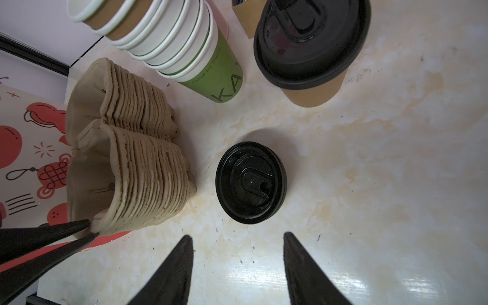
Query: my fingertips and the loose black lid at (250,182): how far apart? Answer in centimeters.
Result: 12.8 cm
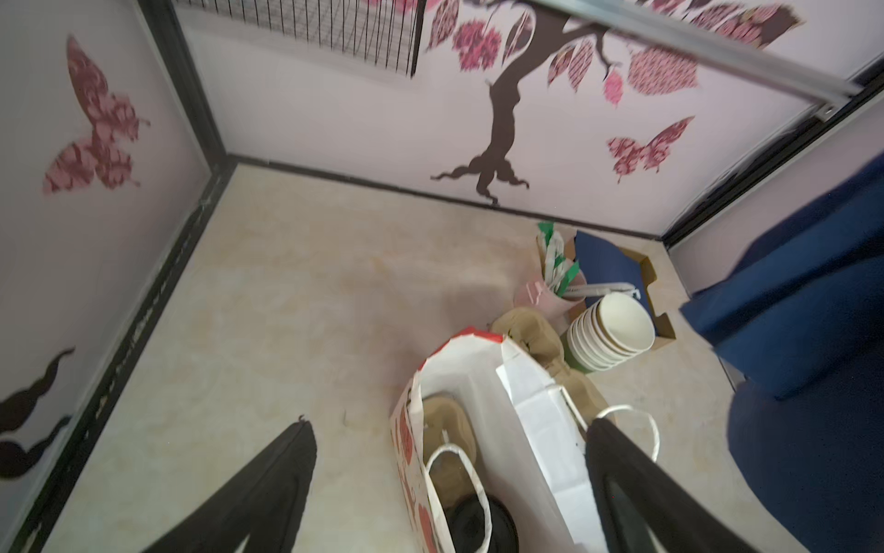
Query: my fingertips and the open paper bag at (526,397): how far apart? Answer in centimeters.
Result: 24.5 cm
